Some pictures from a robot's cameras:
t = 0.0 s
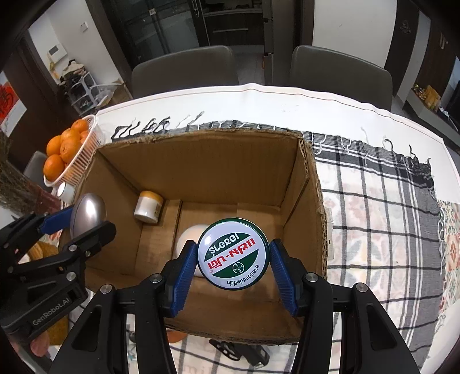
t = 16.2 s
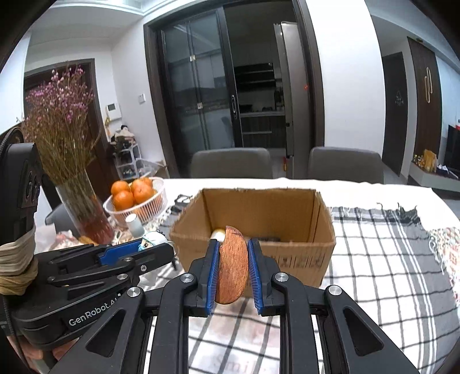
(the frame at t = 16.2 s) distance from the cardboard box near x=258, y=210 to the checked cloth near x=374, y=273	0.30 meters
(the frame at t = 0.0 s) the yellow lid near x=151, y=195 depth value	0.24 meters
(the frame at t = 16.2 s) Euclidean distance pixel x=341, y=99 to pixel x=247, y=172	1.08 meters
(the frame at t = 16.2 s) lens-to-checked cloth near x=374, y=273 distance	0.26 meters
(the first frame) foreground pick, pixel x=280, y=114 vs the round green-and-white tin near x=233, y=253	the round green-and-white tin near x=233, y=253
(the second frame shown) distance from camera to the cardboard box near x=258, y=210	0.35 meters
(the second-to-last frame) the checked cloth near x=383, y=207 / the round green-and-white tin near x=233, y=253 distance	0.30 meters
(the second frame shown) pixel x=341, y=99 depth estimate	1.04 meters
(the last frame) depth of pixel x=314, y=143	1.37 meters
